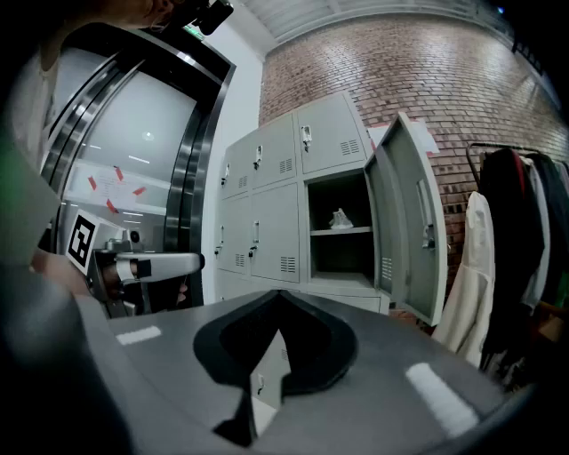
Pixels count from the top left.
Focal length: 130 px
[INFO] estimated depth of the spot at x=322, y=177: 0.514 meters
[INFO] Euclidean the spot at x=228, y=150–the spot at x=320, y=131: 0.687 meters
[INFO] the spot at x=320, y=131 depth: 0.529 meters
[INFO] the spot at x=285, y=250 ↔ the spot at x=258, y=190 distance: 0.337 meters
